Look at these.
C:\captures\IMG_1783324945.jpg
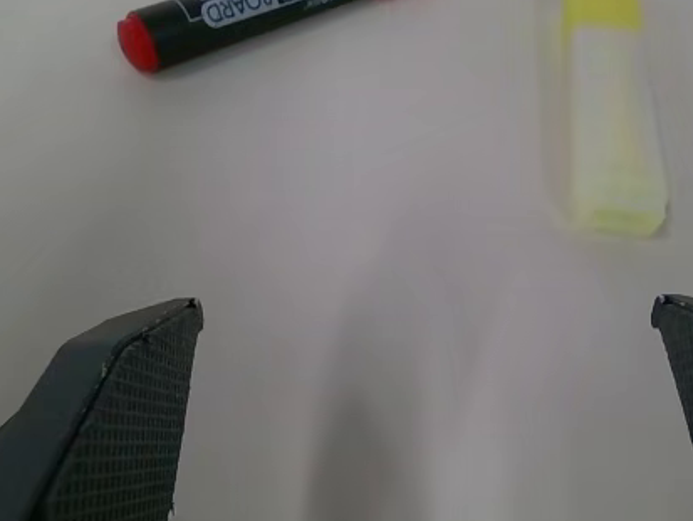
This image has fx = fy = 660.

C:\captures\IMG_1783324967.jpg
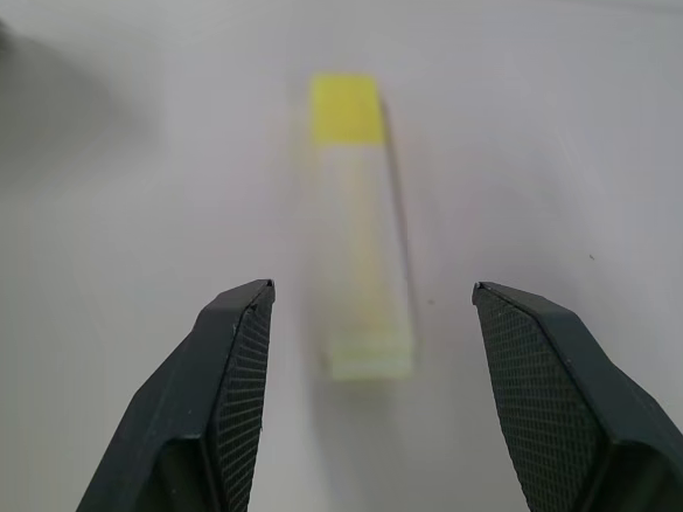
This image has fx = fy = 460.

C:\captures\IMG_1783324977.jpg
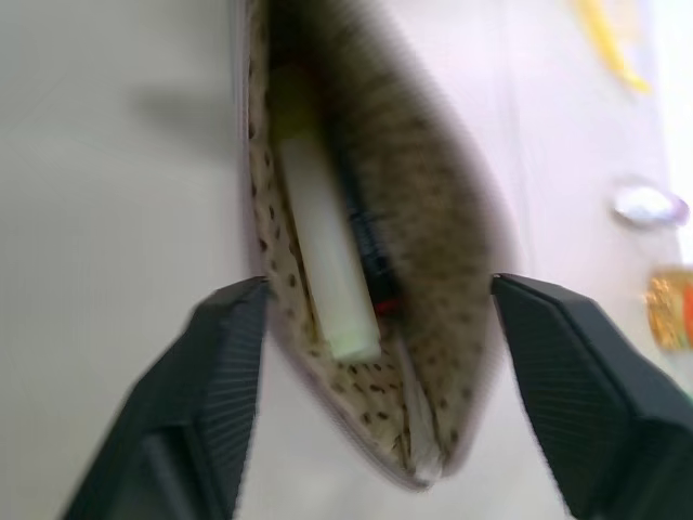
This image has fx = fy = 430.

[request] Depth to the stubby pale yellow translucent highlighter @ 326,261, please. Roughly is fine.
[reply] 19 cm
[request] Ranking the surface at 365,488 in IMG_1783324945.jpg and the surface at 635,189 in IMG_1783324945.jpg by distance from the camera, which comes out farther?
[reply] the surface at 635,189 in IMG_1783324945.jpg
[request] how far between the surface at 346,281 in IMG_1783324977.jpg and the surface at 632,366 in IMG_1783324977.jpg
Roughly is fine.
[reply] 14 cm
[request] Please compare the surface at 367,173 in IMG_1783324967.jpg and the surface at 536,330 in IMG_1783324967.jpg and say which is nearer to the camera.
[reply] the surface at 536,330 in IMG_1783324967.jpg
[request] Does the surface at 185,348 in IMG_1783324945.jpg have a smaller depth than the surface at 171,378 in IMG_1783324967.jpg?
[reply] no
